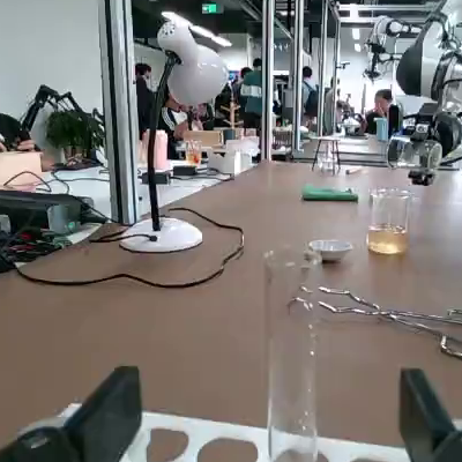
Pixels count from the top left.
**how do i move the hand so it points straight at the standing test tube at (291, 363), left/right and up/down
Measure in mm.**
right 7 mm / up 6 mm

